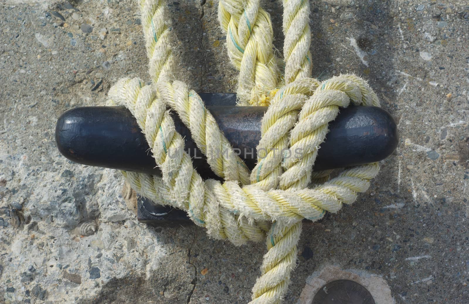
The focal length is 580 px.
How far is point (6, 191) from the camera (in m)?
0.818
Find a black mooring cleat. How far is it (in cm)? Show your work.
Position in the image: (238, 128)
Opposite edges: (57, 145), (395, 135)
Apparent span = sqrt((395 - 57)**2 + (145 - 135)**2) = 338 px
True span ~ 37.5 cm
Depth = focal length * true span / apparent span = 580 * 37.5 / 338 = 64.3 cm
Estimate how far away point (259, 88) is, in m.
0.746
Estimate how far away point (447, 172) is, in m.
0.820
